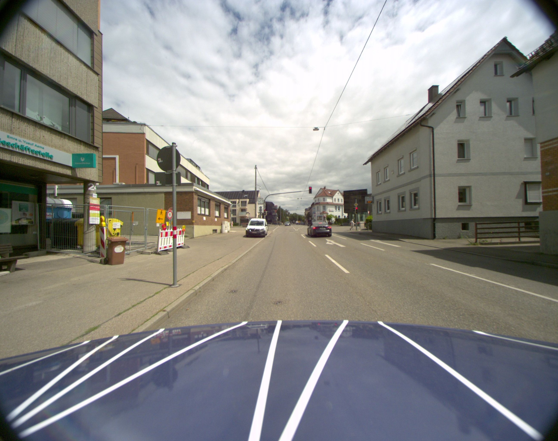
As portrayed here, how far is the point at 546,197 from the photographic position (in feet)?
24.6

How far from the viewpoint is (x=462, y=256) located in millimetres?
8428

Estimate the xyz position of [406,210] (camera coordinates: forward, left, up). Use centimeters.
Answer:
(1607, -1039, 102)

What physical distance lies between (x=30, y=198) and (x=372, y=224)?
28.5 meters

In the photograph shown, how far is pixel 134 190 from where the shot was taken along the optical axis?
16521 millimetres

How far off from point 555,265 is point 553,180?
3.50 meters

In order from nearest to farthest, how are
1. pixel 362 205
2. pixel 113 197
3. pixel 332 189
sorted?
pixel 113 197 < pixel 362 205 < pixel 332 189

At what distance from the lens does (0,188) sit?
678 cm

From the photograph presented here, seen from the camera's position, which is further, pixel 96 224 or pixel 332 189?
pixel 332 189

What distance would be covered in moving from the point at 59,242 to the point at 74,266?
61.6 inches

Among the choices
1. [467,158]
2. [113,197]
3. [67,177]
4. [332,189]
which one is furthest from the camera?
[332,189]

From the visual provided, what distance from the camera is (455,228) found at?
13.2 m

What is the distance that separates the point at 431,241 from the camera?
42.5ft

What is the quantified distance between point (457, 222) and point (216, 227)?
20.7m

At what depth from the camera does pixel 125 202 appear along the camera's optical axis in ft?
54.3

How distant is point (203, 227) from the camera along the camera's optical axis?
59.8ft

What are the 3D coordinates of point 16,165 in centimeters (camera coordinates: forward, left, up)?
(557, 750, 163)

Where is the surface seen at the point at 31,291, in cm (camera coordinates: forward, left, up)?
(453, 575, -158)

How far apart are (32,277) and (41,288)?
1186 mm

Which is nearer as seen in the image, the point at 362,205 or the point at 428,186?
the point at 428,186

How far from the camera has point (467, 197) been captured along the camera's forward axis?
13434 millimetres

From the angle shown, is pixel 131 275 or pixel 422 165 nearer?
pixel 131 275

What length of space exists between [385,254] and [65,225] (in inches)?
502
